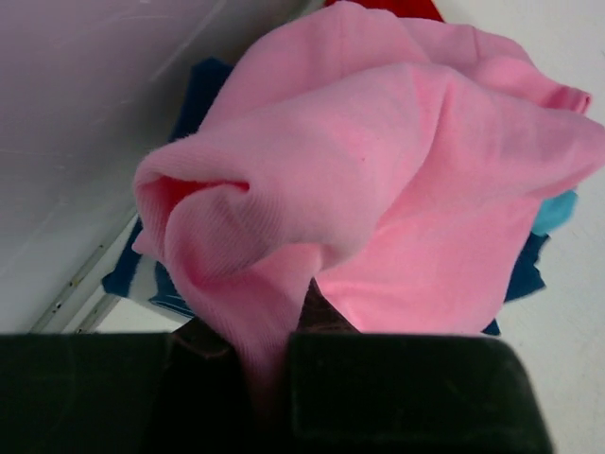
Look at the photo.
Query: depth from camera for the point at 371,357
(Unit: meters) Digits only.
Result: 0.033
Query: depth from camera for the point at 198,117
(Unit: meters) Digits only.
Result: 0.181
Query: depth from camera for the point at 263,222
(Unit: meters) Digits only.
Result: 0.084
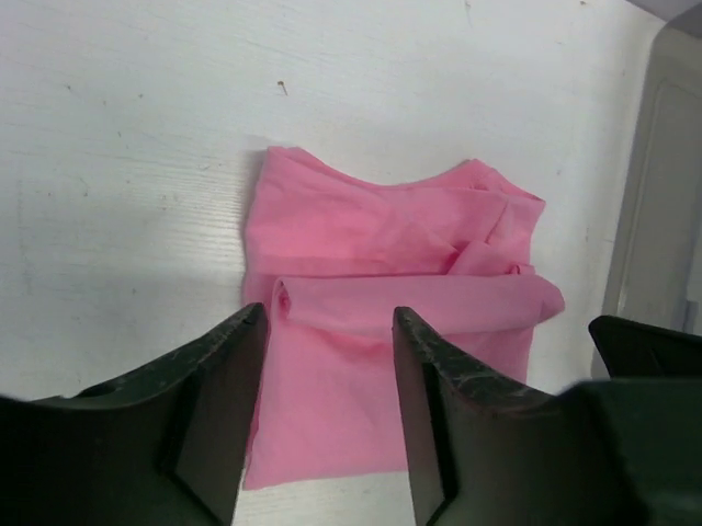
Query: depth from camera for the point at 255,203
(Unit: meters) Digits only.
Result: 0.270
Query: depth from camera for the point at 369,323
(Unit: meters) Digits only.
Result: 0.264
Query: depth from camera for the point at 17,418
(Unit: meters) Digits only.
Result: 0.042
